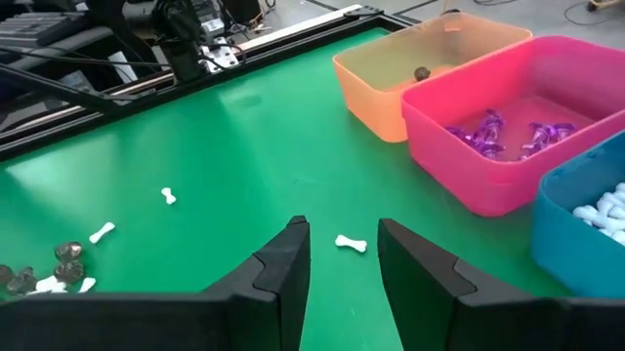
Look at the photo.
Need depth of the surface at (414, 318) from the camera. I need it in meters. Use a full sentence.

The camera is separated from the surface at (414, 318) by 0.071 m.

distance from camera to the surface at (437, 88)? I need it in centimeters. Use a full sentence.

Looking through the camera, the surface at (437, 88) is about 29.7 cm away.

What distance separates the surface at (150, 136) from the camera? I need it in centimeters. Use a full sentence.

The surface at (150, 136) is at a depth of 46.1 cm.

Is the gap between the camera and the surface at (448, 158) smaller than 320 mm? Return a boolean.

true

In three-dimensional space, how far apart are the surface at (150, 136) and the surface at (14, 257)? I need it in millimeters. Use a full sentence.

The distance of the surface at (150, 136) from the surface at (14, 257) is about 211 mm.

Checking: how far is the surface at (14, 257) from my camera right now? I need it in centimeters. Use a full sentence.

The surface at (14, 257) sits 32.8 cm from the camera.

